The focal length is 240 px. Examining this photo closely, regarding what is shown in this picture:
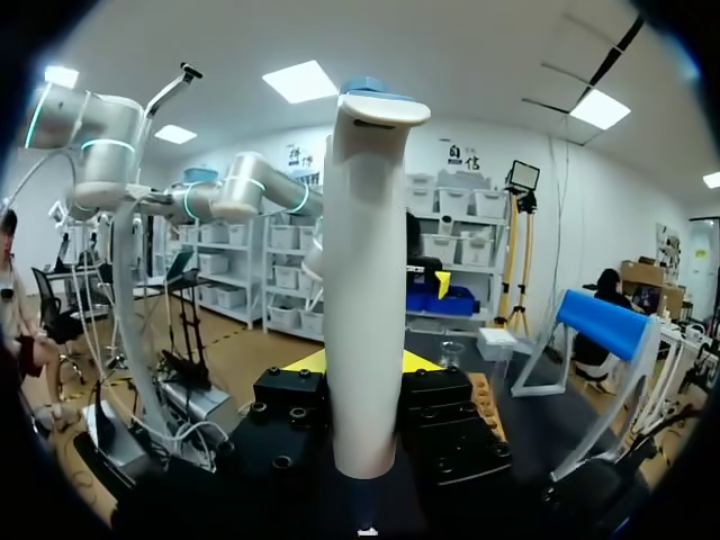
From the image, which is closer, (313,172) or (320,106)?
(320,106)

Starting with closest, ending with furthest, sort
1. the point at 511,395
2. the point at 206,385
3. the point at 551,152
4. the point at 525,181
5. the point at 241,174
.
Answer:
the point at 511,395 → the point at 241,174 → the point at 206,385 → the point at 525,181 → the point at 551,152

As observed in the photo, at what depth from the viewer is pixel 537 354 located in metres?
0.399

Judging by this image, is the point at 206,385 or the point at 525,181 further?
the point at 525,181

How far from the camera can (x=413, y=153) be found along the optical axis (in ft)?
7.955

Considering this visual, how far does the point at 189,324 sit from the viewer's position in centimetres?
139.9

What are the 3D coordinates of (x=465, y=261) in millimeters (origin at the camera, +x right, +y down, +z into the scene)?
(845, -9, 1875)

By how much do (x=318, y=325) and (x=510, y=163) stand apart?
2720 mm

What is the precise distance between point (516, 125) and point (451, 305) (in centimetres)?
224.9

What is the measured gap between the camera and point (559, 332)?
2.005 m

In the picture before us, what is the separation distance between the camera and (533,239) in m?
2.119

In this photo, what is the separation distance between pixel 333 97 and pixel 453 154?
1.465 metres

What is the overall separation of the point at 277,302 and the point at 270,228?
860 millimetres

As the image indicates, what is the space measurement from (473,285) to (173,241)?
4.413 meters

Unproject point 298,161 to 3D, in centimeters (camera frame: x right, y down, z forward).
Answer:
(-85.5, -131.2, 280.4)

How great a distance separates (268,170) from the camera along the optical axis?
0.591 metres

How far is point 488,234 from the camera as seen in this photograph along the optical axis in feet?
5.526

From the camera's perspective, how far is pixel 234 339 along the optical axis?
215.3 centimetres

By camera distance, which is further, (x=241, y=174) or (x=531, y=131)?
(x=531, y=131)

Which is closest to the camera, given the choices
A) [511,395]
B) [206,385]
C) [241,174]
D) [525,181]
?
[511,395]

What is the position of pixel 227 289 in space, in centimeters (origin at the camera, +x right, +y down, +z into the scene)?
(-182.4, 36.0, 278.3)

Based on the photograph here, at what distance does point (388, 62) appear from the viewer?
147.8 cm

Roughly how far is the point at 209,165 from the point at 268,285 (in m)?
2.659
